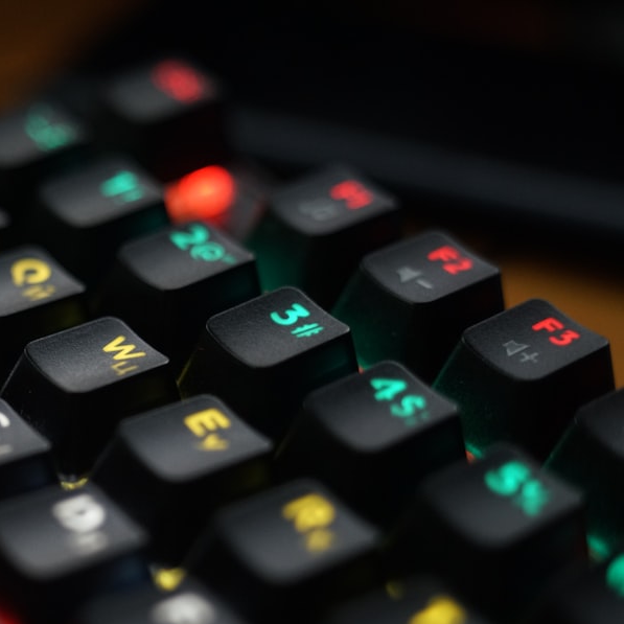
Depth to the illuminated key at (52,557), please. I need it in centimetres. Format: JSON
=> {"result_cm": 23.4}
Depth to the black keyboard key at (495,530), please. I need it in centimetres. Format: JSON
=> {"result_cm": 23.6}
Depth to the point at (398,134), please. I need it in centimetres. Format: JSON
=> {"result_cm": 34.6}
Depth to the point at (310,79), please. I need it in centimetres. Format: JSON
=> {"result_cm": 36.5}
